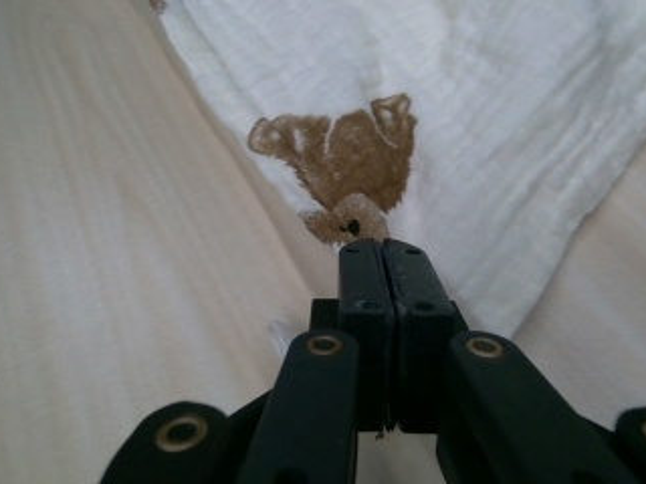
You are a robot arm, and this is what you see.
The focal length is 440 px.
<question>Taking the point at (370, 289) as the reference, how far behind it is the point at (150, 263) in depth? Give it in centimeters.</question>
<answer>approx. 6.1cm</answer>
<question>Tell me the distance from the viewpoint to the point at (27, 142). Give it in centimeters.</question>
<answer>approx. 17.1cm</answer>
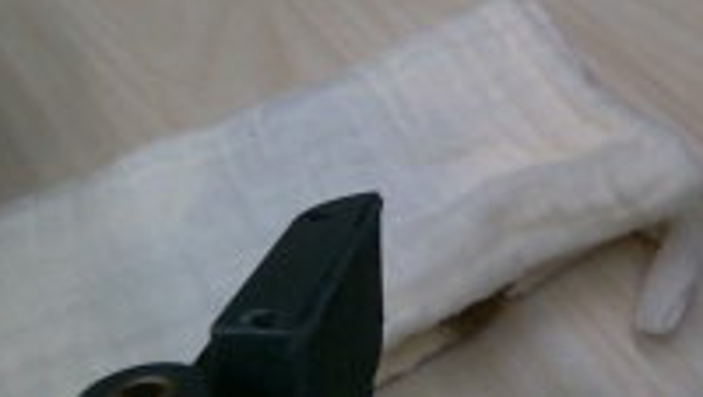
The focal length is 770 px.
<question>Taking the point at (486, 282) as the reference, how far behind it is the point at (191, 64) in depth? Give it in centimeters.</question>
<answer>approx. 5.3cm</answer>
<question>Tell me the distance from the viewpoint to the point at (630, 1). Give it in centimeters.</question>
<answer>approx. 19.1cm</answer>
